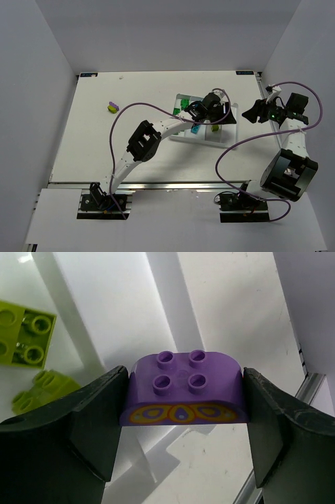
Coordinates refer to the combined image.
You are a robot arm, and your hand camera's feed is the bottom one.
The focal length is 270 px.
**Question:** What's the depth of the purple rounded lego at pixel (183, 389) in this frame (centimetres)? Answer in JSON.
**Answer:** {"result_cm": 12.0}

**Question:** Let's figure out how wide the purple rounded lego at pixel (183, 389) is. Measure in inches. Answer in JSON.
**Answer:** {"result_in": 1.4}

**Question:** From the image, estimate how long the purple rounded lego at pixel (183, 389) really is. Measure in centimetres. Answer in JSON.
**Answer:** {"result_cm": 5.4}

